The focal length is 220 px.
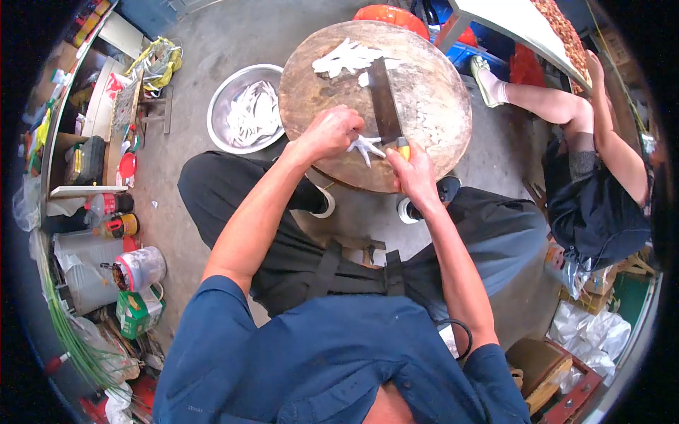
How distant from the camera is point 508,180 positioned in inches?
30.68

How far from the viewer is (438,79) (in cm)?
41.9

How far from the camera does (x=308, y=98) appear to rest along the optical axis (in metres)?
0.41

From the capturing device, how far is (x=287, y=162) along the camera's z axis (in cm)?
30.5

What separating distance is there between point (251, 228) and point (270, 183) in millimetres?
69

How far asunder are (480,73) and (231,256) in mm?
943

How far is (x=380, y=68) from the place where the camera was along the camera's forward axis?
13.11 inches

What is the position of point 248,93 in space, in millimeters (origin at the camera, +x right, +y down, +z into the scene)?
(-350, -483, 693)

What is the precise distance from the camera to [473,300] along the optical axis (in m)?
0.27

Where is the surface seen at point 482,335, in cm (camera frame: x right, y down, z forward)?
(22.1, 18.1, 24.1)

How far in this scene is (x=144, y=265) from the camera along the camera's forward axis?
0.61 metres

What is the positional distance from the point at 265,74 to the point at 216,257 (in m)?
0.76

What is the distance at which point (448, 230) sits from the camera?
1.005ft

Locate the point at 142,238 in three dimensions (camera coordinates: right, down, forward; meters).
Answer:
(-0.995, 0.108, 0.761)

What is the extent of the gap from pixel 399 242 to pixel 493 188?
50.9cm

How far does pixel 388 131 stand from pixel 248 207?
0.946 ft

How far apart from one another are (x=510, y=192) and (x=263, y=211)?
3.419 feet

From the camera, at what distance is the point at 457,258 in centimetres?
29.3
